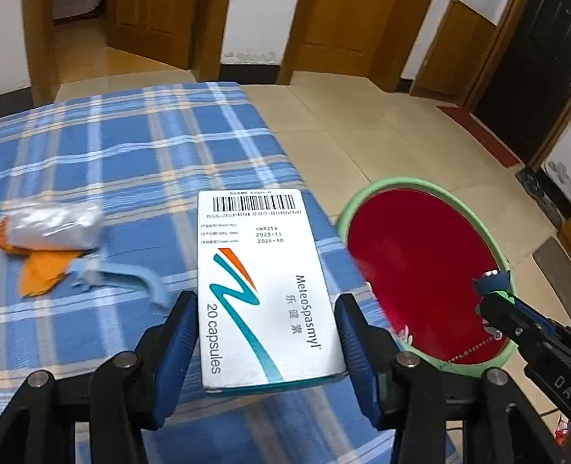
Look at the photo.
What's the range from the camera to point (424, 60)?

approximately 6.4 ft

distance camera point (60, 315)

approximately 0.5 ft

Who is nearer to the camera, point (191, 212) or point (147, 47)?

point (191, 212)

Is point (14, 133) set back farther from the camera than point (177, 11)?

nope

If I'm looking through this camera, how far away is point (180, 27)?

approximately 4.6 ft

